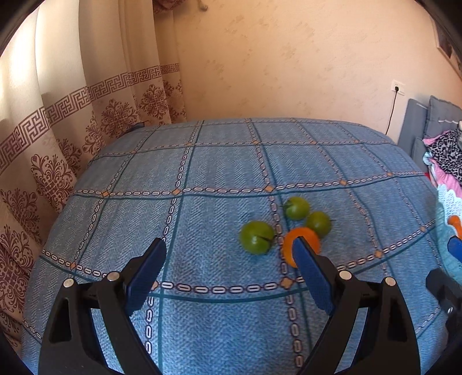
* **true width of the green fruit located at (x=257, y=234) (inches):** 1.3
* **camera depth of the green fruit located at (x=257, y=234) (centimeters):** 15.8
